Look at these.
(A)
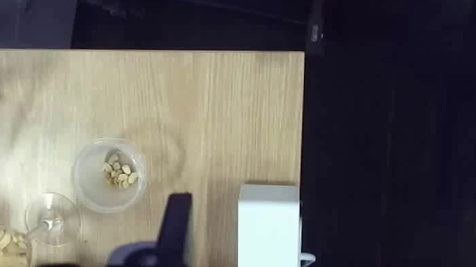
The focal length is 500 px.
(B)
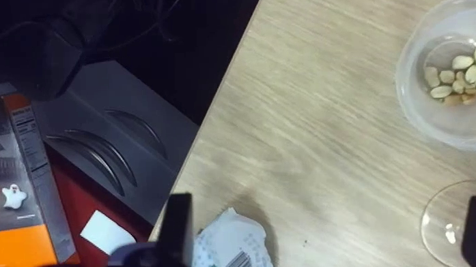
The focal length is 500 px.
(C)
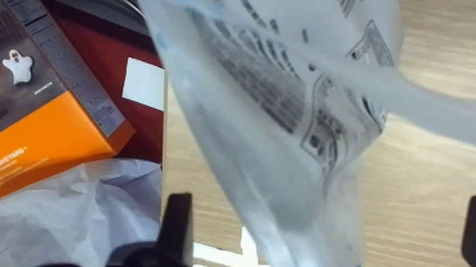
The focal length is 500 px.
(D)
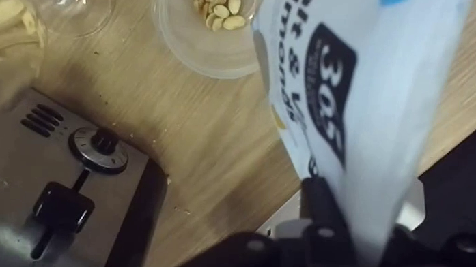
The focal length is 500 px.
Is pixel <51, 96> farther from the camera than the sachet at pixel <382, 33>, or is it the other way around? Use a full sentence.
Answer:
Looking at pixel <51, 96> and the sachet at pixel <382, 33>, the one further back is pixel <51, 96>.
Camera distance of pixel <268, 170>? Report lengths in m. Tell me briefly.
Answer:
Pixel <268, 170> appears at a camera distance of 0.47 m.
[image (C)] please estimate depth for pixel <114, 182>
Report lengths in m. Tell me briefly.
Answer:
From the lens, pixel <114, 182> is about 0.50 m away.
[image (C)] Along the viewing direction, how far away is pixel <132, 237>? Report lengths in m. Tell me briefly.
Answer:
The scene depth at pixel <132, 237> is 0.50 m.
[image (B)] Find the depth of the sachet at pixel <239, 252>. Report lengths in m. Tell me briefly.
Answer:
The sachet at pixel <239, 252> sits 0.39 m from the camera.
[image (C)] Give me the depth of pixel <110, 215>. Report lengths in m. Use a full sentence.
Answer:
From where the picture was taken, pixel <110, 215> is about 0.47 m away.
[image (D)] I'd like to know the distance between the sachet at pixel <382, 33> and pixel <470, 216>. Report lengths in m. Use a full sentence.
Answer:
The sachet at pixel <382, 33> and pixel <470, 216> sit about 1.46 m from each other.
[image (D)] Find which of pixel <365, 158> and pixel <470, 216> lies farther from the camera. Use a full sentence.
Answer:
Of pixel <365, 158> and pixel <470, 216>, the one sitting further away is pixel <470, 216>.
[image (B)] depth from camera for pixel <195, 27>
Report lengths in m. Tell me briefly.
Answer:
Pixel <195, 27> has a depth from the camera of 1.17 m.
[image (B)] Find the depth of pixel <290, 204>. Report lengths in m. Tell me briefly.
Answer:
From the lens, pixel <290, 204> is about 0.43 m away.
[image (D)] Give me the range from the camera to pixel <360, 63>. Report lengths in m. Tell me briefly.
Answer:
Along the camera's viewing axis, pixel <360, 63> is 0.12 m out.
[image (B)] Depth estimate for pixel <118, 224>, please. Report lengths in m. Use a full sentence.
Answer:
The estimated depth of pixel <118, 224> from the camera is 0.68 m.
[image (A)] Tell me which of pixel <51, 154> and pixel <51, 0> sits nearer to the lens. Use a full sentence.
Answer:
Of pixel <51, 0> and pixel <51, 154>, the one nearer the lens is pixel <51, 154>.
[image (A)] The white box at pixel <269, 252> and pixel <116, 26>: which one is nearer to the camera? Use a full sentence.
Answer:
Of the white box at pixel <269, 252> and pixel <116, 26>, nearest the camera position is the white box at pixel <269, 252>.
